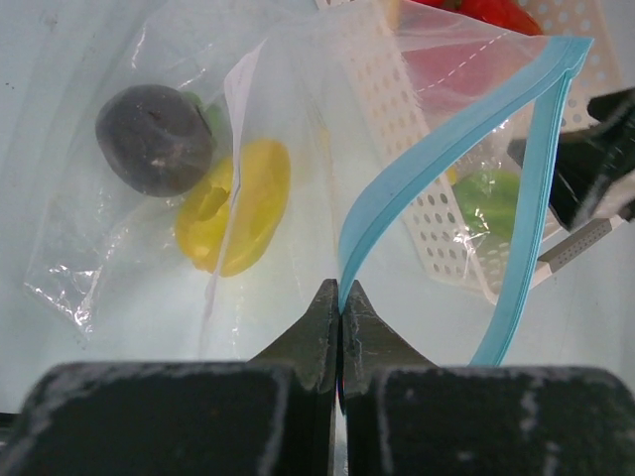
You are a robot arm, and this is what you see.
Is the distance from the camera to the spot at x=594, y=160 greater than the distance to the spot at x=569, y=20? Nope.
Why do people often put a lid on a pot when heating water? A lid keeps heat and steam in, so the water boils sooner.
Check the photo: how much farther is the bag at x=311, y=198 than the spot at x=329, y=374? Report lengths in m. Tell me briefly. Close to 0.256 m.
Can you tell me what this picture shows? A black gripper is over a pale surface with a looped light blue strip, near a clear plastic bag of dark and yellow items and a pale perforated basket holding colourful items.
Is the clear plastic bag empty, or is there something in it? The clear plastic bag has a dark item and a yellow item in it.
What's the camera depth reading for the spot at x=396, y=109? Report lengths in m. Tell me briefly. Somewhere near 0.330 m.
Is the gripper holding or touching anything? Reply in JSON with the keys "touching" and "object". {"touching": true, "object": "light blue strip bent into a loop"}
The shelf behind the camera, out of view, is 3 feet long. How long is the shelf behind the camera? 3 feet long
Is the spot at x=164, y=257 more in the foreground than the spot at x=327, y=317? Nope.
